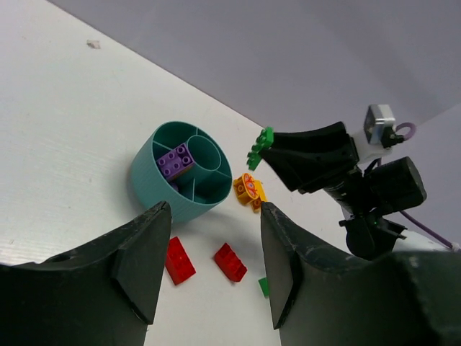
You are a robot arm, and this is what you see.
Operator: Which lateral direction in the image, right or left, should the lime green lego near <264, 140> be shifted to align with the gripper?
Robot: left
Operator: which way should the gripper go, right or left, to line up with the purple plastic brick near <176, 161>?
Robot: left
